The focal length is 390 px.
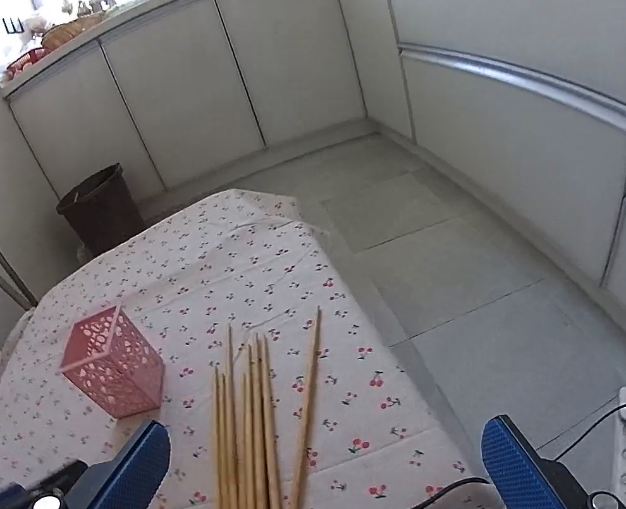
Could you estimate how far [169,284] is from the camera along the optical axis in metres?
0.552

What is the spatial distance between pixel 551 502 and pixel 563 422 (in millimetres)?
566

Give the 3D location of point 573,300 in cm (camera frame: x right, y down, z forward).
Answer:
(51.6, 7.1, 64.4)

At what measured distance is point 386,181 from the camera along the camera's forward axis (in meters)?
1.181

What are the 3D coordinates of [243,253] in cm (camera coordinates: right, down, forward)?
(-10.1, -0.3, 56.7)

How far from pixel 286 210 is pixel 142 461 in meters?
0.642

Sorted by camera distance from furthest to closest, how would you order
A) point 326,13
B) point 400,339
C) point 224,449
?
point 326,13, point 400,339, point 224,449

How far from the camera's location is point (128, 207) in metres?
1.163

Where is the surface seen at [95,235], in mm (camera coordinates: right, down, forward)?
(-693, -83, 1109)

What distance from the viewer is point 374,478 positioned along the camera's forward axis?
26.5 cm

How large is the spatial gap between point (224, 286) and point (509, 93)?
60.2 centimetres

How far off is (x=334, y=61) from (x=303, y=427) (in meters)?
1.307

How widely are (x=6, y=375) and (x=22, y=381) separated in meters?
0.083

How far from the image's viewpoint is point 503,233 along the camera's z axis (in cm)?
85.5

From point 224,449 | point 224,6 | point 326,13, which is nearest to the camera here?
point 224,449

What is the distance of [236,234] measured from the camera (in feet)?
1.978

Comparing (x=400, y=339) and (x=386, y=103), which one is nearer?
(x=400, y=339)

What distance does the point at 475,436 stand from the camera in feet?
1.655

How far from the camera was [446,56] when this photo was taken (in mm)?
766

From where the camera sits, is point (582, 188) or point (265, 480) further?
point (582, 188)

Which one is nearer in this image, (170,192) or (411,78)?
(411,78)

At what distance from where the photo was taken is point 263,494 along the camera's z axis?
0.269 m

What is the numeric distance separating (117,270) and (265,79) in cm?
92.2
